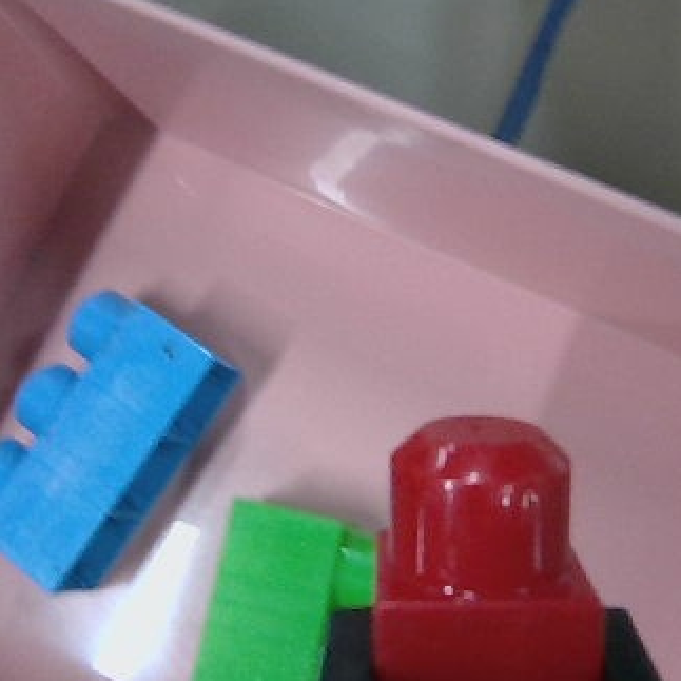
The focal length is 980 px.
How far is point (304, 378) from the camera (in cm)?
36.4
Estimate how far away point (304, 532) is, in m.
0.315
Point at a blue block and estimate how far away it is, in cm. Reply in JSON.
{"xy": [119, 422], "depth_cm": 33.5}
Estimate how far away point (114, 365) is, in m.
0.340
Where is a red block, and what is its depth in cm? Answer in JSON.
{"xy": [490, 612], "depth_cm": 13.7}
